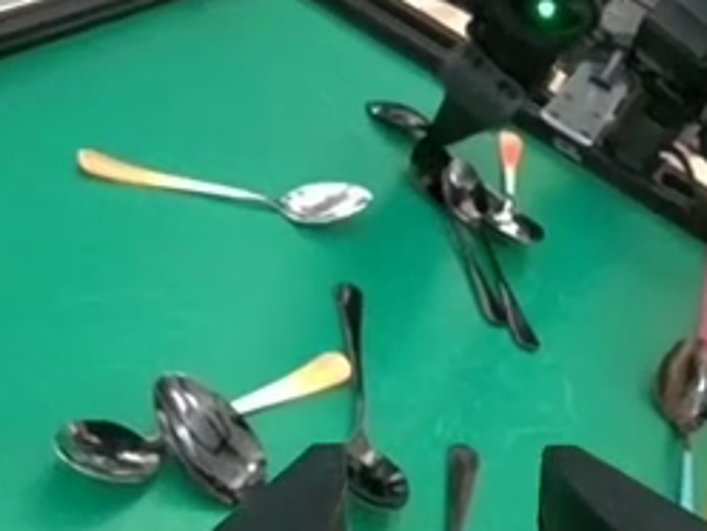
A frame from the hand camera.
Question: Point [323, 101] is how far from the camera?
Answer: ~68.0 cm

Question: Report the depth value at point [574, 403].
Answer: ~52.7 cm

Question: From the camera, how far is point [625, 498]?
Answer: ~8.8 cm

